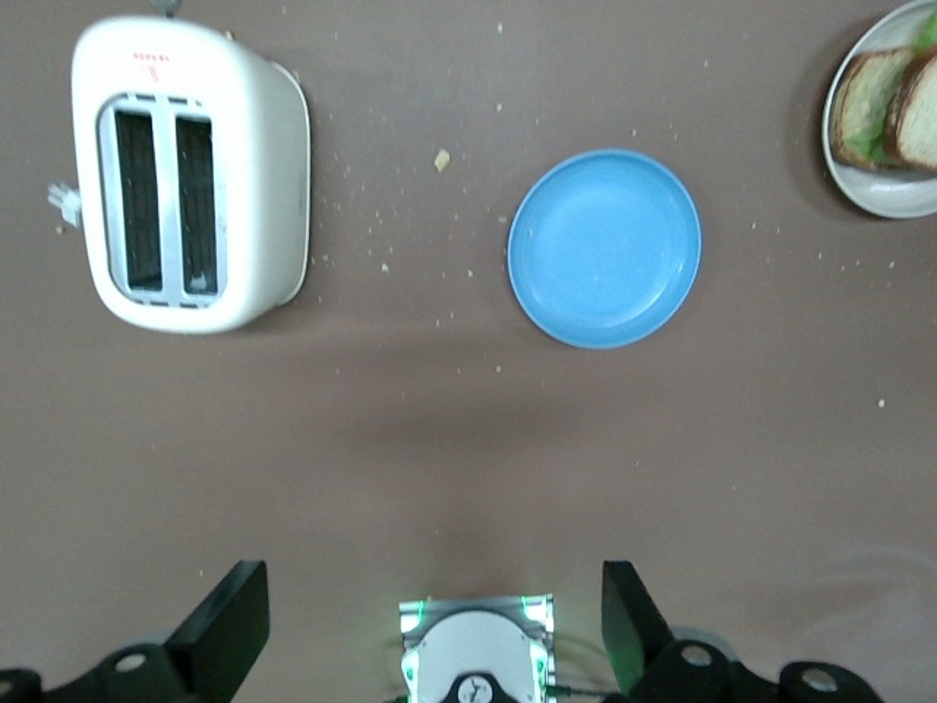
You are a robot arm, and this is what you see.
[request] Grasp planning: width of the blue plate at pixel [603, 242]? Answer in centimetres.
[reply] 20 cm
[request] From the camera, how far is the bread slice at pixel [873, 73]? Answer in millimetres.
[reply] 534 mm
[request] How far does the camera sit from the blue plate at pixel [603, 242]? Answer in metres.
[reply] 0.59 m
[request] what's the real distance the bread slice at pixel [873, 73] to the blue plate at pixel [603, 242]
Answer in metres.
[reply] 0.29 m
